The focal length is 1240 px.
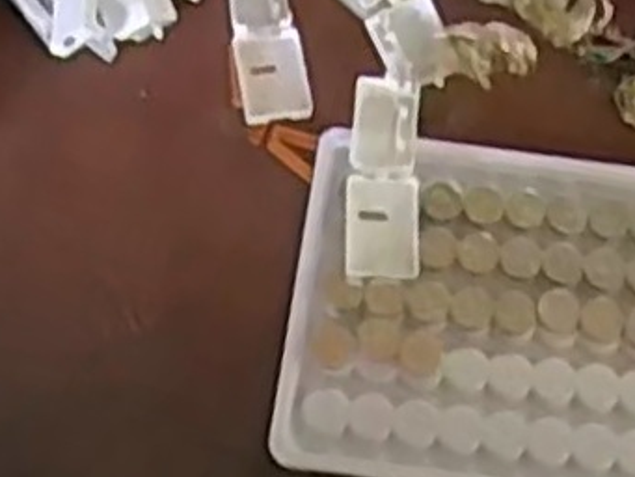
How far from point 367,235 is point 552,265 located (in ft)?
0.166

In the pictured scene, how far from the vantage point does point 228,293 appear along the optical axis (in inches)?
13.55

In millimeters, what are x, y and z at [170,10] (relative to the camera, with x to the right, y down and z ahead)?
(-43, -67, 364)

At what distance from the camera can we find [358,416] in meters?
0.327

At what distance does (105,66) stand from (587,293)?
15.5 cm

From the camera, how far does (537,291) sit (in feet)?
1.092

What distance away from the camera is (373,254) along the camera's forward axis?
333mm

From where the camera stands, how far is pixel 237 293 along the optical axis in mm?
344

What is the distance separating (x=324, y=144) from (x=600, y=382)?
10.0 cm

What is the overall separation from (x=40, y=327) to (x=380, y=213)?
0.325 feet

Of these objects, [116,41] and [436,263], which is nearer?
[436,263]

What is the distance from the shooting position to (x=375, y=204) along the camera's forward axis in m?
0.336

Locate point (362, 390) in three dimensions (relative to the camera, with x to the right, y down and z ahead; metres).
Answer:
(0.012, 0.040, 0.329)

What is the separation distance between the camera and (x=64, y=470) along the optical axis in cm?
33.9

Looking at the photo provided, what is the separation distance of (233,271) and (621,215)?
0.355 ft

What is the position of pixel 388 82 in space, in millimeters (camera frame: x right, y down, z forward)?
(20, -43, 343)

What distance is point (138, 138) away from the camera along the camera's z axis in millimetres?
360

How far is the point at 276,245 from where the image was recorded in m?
0.346

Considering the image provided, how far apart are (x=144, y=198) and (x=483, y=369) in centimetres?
10.6

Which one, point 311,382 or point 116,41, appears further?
point 116,41
